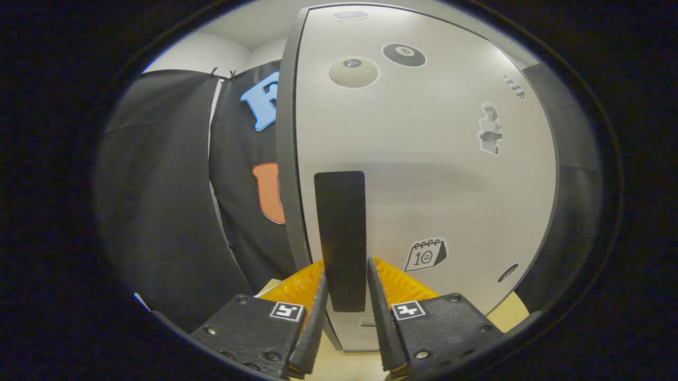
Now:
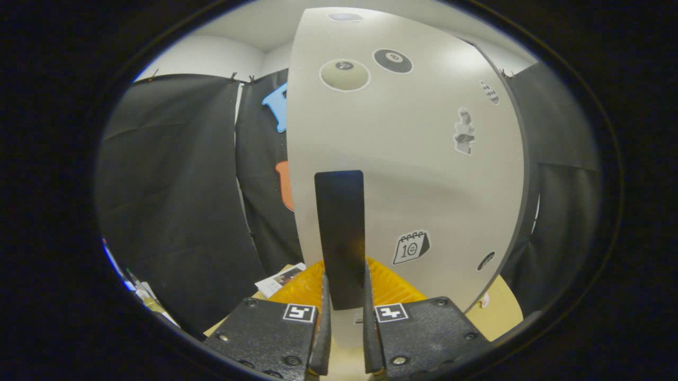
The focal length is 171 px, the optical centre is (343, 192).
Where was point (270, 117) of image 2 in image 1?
[248, 114]
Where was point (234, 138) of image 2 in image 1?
[208, 138]
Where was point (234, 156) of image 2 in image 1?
[209, 159]
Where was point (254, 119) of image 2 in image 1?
[231, 117]
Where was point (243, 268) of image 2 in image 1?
[226, 282]
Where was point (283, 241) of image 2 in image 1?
[265, 253]
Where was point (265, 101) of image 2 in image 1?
[243, 97]
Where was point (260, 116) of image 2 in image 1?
[238, 114]
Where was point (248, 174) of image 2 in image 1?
[223, 178]
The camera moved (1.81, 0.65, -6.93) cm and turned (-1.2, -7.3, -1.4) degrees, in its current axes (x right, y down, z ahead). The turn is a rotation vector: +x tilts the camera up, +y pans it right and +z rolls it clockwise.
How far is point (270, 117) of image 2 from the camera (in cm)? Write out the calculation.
Match in image 1: (248, 114)
Lens distortion: too large to triangulate
Estimated depth ≈ 82.6 cm
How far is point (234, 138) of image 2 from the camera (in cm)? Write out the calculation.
Match in image 1: (208, 138)
Lens distortion: too large to triangulate
Estimated depth ≈ 85.6 cm
